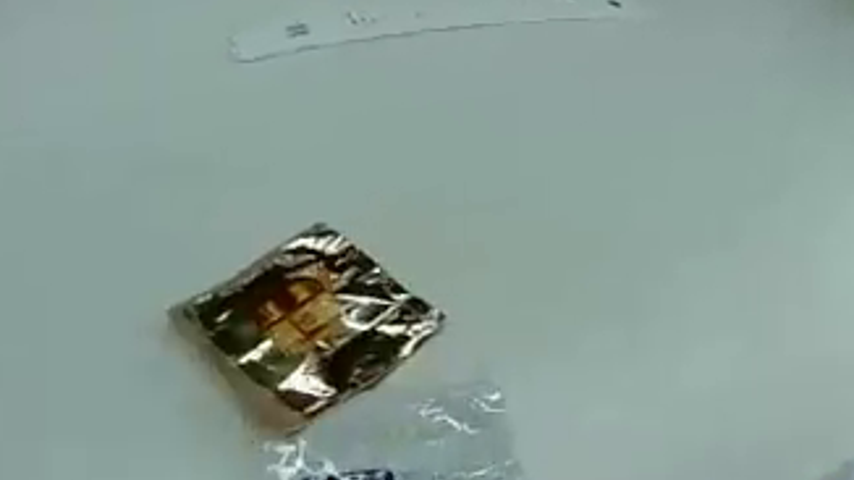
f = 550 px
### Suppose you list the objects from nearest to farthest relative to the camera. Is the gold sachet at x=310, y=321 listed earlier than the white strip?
yes

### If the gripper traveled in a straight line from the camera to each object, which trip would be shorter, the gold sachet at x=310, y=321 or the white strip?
the gold sachet

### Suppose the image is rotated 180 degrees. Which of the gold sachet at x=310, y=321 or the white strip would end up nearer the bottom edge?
the white strip

